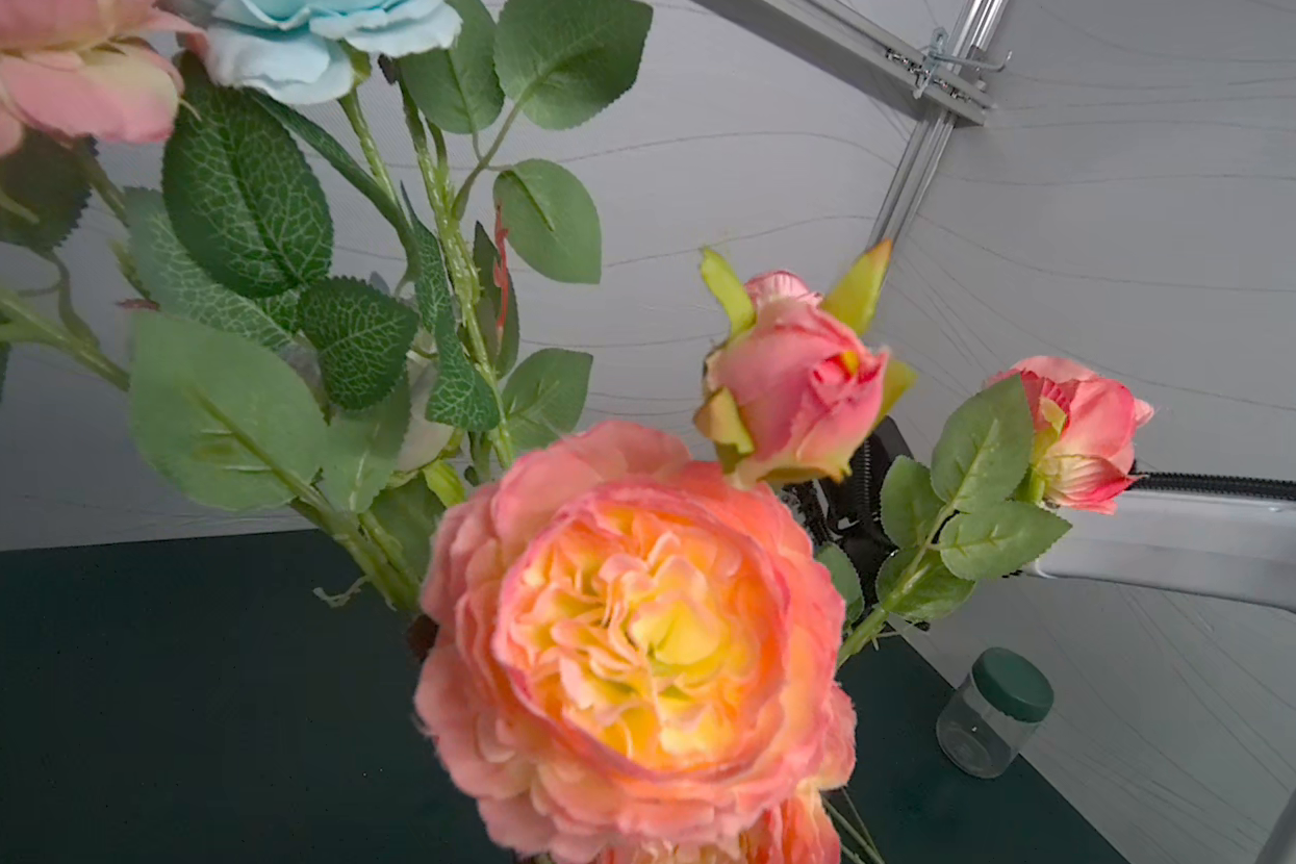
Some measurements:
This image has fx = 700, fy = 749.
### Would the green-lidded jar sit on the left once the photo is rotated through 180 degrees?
Yes

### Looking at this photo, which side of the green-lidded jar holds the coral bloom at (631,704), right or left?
Left

